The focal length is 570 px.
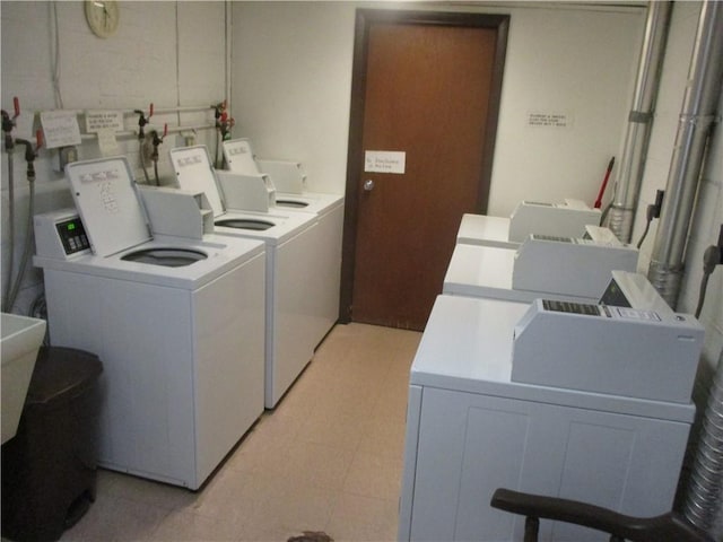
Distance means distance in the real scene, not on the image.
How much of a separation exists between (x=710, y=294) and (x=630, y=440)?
60 cm

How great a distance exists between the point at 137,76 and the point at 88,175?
0.73 metres

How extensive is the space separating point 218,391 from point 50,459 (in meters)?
0.64

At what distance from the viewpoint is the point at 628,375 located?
1.39m

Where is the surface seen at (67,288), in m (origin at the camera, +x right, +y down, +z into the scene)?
(-1.14, 0.07, 2.19)

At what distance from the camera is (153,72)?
295 centimetres

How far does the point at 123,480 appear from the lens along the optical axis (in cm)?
233

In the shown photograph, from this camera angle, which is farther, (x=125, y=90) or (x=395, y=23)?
(x=395, y=23)

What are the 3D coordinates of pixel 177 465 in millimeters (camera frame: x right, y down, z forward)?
(-730, 775, 2254)

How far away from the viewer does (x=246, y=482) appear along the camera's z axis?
2.37m

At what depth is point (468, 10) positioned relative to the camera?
337cm

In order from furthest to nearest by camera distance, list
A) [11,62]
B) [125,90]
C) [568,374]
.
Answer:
1. [125,90]
2. [11,62]
3. [568,374]

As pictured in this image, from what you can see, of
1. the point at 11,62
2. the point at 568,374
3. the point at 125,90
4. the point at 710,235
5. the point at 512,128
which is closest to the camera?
the point at 568,374

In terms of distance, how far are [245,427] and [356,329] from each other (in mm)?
1476

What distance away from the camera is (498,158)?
3555 millimetres

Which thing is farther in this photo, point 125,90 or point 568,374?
point 125,90

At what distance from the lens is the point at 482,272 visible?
230 cm

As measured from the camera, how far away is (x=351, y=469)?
249 cm

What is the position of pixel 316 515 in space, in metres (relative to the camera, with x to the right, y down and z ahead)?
(-0.17, 0.95, 2.21)

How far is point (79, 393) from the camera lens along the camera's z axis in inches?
77.8

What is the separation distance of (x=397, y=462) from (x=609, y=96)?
241cm

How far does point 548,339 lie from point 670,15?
1883 mm

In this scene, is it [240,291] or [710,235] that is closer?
[710,235]
